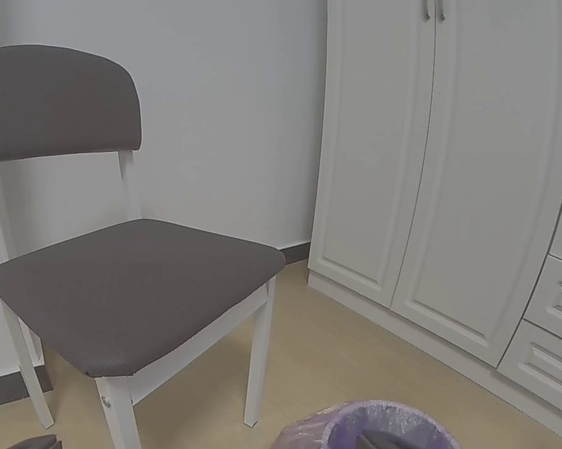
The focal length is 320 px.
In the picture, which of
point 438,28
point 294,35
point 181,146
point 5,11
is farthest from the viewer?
point 294,35

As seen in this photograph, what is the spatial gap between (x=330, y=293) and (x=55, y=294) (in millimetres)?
1101

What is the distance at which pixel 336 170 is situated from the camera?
119.2 centimetres

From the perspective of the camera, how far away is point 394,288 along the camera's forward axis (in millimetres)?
1077

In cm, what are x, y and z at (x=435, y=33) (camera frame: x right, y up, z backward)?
(45.5, 54.5, -85.4)

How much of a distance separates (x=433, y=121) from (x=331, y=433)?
0.855 meters

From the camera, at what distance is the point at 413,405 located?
77.9 cm

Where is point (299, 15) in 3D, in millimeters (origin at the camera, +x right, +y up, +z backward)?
(109, 858, -1256)

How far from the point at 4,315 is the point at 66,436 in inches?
12.97

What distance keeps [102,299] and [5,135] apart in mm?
328

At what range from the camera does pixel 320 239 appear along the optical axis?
129.4cm

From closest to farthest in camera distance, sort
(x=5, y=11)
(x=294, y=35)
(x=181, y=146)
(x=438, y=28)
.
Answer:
1. (x=5, y=11)
2. (x=438, y=28)
3. (x=181, y=146)
4. (x=294, y=35)

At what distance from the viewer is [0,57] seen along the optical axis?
371 mm

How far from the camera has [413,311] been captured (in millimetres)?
1028

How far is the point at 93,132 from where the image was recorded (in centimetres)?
54.1

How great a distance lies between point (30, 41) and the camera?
2.111 feet

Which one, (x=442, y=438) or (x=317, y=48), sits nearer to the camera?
(x=442, y=438)

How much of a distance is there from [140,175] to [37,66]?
549 mm

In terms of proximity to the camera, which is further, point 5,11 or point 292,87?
point 292,87

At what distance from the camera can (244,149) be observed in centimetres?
122.7

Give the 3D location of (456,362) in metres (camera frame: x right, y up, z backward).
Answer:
(0.575, -0.406, -0.933)

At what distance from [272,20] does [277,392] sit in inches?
50.54

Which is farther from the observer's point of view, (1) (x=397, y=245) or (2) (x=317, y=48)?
(2) (x=317, y=48)
